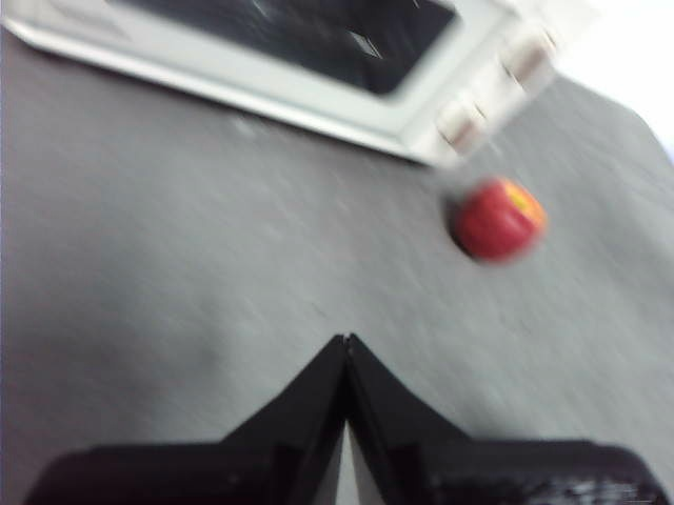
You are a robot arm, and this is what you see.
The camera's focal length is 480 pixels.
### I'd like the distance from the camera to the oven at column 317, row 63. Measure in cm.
Its depth is about 35.2 centimetres.

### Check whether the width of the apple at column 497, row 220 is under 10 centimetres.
Yes.

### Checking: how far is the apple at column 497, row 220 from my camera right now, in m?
It's roughly 0.417 metres from the lens.

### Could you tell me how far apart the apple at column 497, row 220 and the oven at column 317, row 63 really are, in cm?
It's about 20.0 centimetres.

